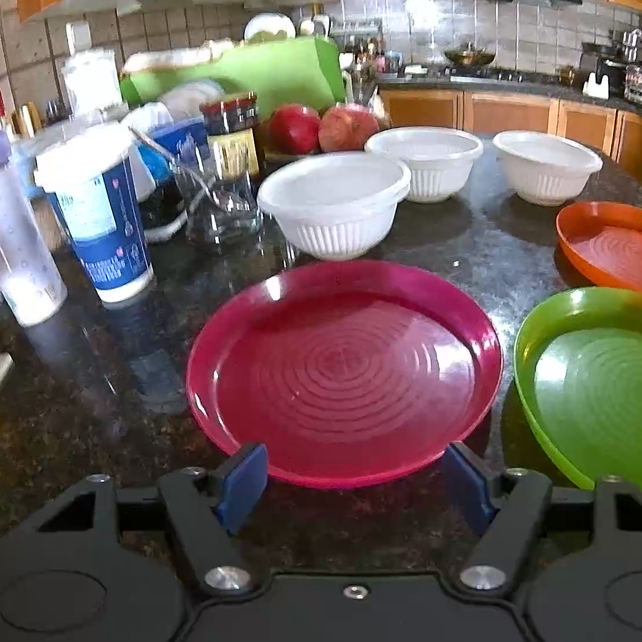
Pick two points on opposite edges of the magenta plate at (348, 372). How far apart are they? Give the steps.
Actual span ≈ 18.4 cm
Edges: (185, 384), (501, 365)
Apparent span = sqrt((501 - 185)^2 + (384 - 365)^2) = 317 px
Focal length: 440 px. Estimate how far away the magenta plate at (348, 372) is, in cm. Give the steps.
Depth = focal length * actual span / apparent span = 440 * 18.4 / 317 = 25.5 cm
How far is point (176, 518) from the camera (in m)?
0.074
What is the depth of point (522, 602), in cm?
5.4
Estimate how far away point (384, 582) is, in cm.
6.0
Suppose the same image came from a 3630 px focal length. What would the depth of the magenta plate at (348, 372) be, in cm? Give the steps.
Depth = focal length * actual span / apparent span = 3630 * 18.4 / 317 = 210.7 cm
